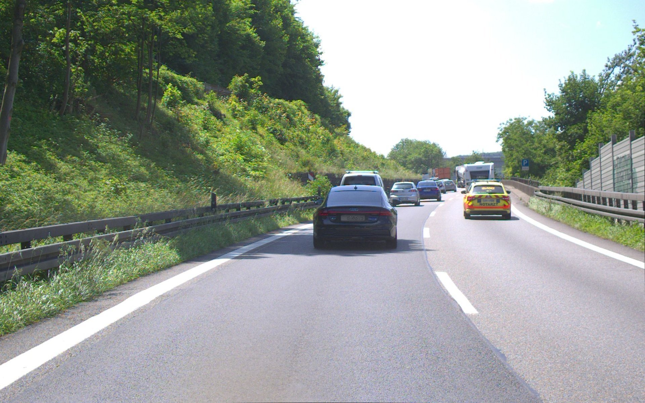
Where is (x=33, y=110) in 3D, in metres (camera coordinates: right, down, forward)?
(-10.02, -3.00, 40.22)

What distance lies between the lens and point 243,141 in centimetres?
5237

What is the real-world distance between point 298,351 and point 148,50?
4440cm

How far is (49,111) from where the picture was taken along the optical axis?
4225 centimetres

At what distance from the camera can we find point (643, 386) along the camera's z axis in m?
8.84

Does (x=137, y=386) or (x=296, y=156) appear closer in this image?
(x=137, y=386)

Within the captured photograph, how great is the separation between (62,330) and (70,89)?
33.6 m

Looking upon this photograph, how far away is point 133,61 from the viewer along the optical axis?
49.3 m

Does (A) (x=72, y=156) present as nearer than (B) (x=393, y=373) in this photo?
No

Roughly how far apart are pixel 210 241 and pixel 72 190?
1142 cm

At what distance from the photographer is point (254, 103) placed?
223ft

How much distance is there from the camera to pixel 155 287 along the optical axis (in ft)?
53.4

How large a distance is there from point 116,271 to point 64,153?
22.5m

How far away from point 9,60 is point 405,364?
108ft

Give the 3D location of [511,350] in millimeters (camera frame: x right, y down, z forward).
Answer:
(1774, 1411, 10708)

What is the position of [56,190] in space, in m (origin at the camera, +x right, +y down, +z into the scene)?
(-7.47, -0.20, 32.52)

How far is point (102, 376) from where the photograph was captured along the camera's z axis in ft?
29.1

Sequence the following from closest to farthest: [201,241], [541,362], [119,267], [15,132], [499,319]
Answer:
[541,362]
[499,319]
[119,267]
[201,241]
[15,132]

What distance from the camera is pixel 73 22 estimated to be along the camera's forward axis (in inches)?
1864

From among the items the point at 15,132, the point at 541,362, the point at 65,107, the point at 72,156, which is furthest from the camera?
the point at 65,107

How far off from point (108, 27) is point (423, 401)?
127 feet

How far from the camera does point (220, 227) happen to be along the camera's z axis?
86.1 ft
